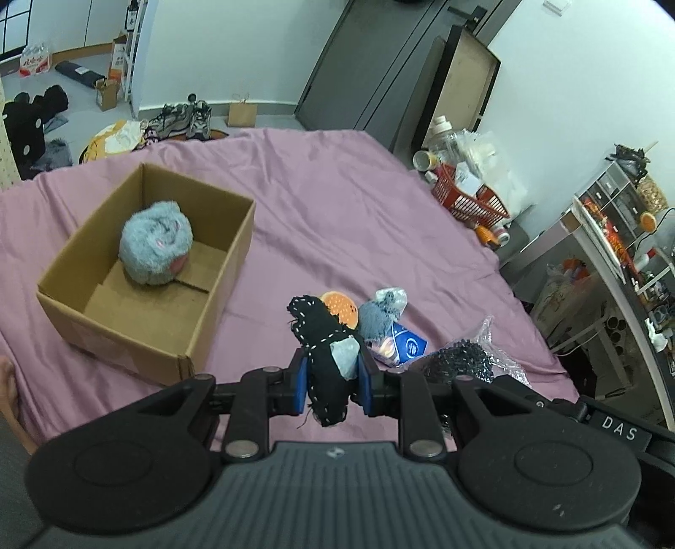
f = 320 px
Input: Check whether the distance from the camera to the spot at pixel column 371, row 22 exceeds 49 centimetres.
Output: yes
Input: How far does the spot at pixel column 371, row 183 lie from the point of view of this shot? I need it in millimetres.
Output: 584 millimetres.
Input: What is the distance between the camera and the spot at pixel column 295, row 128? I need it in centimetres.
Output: 150.9 centimetres or so.
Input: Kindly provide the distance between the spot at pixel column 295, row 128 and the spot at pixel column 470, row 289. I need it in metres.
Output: My estimate is 1.360 metres.
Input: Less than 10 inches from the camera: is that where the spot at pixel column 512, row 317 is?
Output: no
